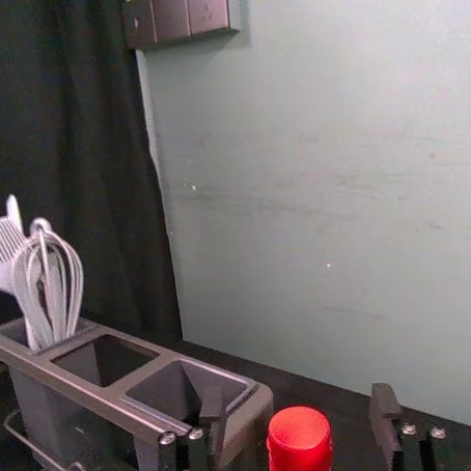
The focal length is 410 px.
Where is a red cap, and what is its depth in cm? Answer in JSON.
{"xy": [300, 446], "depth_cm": 18.0}
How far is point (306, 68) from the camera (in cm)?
70.7
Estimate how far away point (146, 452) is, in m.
0.238
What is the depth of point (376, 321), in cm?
78.1
